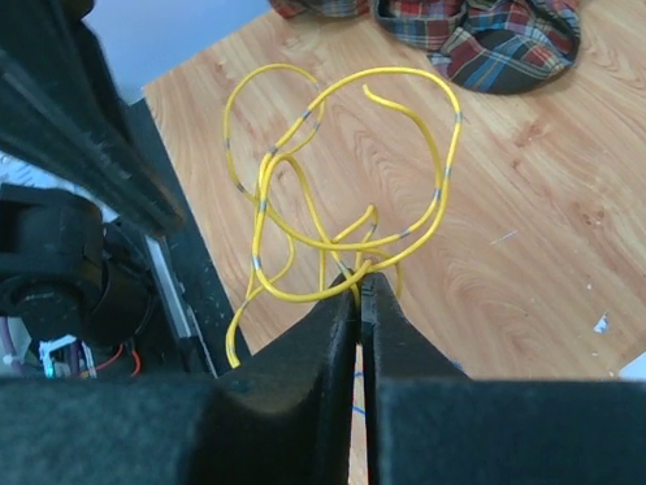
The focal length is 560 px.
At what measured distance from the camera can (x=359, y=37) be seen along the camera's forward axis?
0.559 meters

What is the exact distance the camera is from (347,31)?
0.568 metres

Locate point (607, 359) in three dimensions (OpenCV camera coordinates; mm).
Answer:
(187, 77, 351)

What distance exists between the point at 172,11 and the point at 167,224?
534 millimetres

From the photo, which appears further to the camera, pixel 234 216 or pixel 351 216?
pixel 234 216

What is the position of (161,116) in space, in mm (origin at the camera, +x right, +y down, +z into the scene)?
(-168, -134, 606)

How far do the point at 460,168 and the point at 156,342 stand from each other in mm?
284

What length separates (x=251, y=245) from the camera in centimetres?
49.2

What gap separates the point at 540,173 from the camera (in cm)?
42.5

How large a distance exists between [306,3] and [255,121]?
0.130 metres

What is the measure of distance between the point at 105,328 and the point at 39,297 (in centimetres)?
7.9

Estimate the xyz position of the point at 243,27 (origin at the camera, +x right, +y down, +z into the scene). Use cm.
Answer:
(-8.7, -24.1, 62.6)

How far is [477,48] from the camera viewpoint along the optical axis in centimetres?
47.8

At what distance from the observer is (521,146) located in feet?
1.448

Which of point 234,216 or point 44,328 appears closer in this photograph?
point 44,328

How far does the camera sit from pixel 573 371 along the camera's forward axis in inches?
14.01

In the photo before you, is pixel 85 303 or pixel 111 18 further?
pixel 111 18

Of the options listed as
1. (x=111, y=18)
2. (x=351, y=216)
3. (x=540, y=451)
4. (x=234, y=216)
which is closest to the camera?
(x=540, y=451)

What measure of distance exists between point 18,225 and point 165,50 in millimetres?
355

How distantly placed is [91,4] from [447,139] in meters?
0.331

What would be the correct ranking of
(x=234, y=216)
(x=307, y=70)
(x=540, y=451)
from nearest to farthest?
(x=540, y=451) < (x=234, y=216) < (x=307, y=70)

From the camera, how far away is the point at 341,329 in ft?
0.335

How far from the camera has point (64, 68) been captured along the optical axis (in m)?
0.146
